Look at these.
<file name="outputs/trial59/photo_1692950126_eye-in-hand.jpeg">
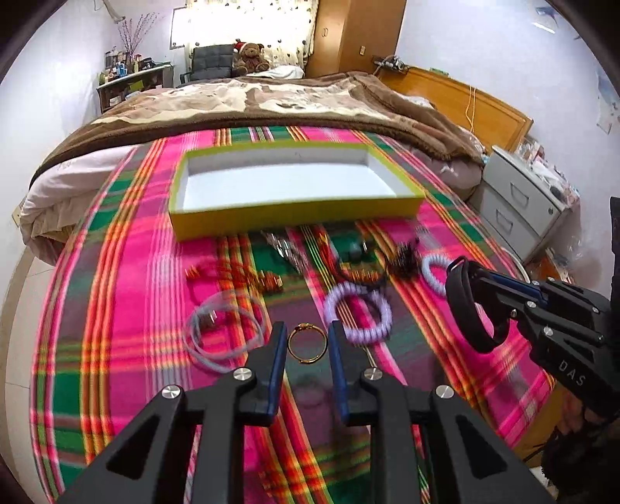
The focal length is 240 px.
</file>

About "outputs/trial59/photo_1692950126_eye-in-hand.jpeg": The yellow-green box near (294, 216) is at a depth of 217 mm.
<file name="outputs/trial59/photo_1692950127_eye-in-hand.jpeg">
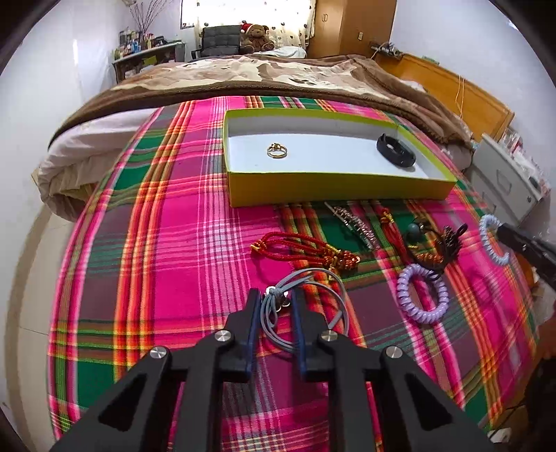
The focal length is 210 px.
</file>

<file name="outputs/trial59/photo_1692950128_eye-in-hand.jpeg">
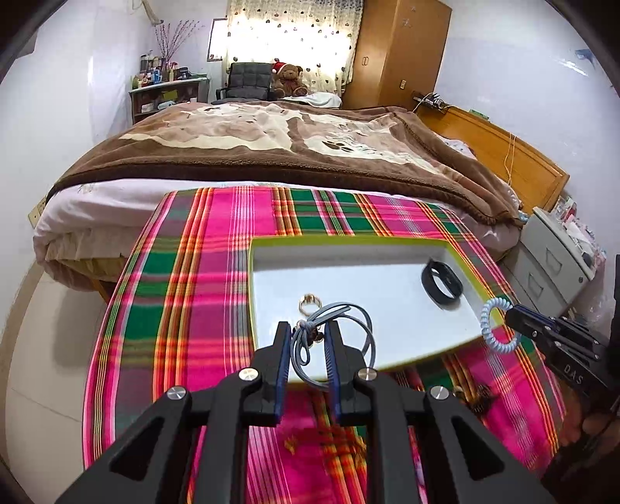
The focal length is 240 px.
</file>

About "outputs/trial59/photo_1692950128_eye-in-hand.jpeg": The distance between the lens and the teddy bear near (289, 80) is 1822 mm.
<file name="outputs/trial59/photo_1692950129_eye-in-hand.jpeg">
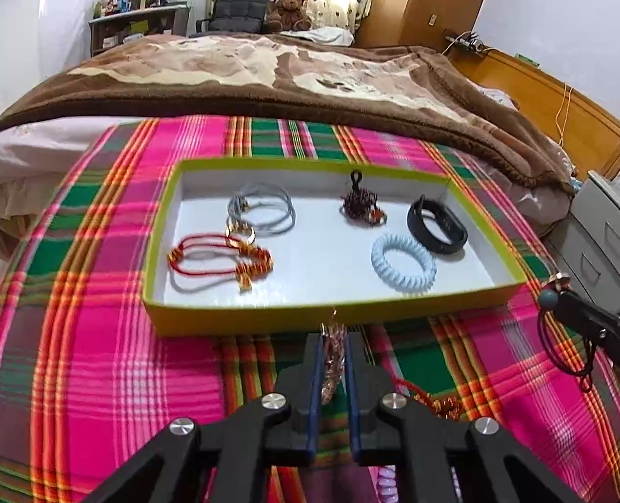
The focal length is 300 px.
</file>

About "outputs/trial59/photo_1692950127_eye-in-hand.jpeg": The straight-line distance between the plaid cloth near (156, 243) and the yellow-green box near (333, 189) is 147 mm.
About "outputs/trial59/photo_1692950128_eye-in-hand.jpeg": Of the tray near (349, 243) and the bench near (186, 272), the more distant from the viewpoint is the tray.
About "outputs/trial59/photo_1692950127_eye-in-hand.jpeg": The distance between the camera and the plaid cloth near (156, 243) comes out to 142 mm.
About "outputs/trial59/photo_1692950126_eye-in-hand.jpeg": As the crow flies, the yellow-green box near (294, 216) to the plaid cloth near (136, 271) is 153 mm.
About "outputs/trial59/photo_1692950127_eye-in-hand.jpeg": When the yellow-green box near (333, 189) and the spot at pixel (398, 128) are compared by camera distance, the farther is the spot at pixel (398, 128).
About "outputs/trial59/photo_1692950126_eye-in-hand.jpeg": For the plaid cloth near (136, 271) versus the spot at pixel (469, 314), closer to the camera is the spot at pixel (469, 314).
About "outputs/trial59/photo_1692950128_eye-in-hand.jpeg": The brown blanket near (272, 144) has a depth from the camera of 693 mm.
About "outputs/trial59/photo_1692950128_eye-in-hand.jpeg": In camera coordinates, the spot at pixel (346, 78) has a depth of 1880 mm.
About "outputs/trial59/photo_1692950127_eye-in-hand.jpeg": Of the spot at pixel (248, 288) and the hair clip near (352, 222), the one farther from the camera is the hair clip near (352, 222).
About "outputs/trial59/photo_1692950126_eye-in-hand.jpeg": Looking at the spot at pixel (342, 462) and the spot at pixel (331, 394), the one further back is the spot at pixel (331, 394).
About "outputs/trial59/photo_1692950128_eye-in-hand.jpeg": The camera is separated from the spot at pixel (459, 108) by 1241 mm.
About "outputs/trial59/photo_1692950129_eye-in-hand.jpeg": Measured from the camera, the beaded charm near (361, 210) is 251 mm away.
